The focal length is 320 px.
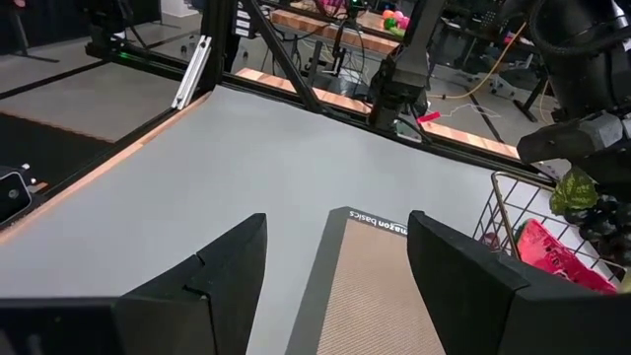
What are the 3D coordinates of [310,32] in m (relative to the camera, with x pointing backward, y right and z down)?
(-1.589, -0.019, -0.714)

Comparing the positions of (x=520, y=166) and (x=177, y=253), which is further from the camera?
(x=520, y=166)

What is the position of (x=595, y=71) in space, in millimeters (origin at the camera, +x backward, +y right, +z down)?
(-242, 214, -79)

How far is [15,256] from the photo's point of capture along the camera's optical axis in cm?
28.5

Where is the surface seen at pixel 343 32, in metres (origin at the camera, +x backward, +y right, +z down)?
(-1.608, 0.149, -0.723)

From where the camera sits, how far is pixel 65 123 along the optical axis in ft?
6.15

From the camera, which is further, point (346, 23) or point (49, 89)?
point (49, 89)

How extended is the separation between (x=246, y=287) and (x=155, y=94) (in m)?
2.71

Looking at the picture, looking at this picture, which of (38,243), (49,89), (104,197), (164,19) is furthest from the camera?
(164,19)

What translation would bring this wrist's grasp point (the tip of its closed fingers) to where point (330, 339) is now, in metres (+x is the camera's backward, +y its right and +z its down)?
(-0.180, 0.005, 0.130)

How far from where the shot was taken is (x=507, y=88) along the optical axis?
14.006ft

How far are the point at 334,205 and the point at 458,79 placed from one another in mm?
4541

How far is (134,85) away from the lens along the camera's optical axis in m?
2.46

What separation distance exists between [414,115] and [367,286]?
457 millimetres

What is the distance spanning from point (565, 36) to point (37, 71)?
10.130 ft

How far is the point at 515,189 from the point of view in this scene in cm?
60.2

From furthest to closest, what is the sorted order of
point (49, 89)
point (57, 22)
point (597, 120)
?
point (57, 22) → point (49, 89) → point (597, 120)

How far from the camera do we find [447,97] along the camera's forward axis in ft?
12.43

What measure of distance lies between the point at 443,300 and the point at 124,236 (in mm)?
338

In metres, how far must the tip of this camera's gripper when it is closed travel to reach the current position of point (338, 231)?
0.30

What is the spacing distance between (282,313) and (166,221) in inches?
6.56

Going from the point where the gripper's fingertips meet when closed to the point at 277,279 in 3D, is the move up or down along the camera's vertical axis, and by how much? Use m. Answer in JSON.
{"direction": "down", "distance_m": 0.088}

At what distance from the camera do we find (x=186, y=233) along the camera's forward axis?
351 mm

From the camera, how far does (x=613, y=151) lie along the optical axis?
0.814 feet

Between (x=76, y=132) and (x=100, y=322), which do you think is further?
(x=76, y=132)

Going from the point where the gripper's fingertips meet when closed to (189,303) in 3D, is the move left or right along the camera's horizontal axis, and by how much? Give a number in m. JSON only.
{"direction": "left", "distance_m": 0.032}

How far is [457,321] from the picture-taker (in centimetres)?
7.6
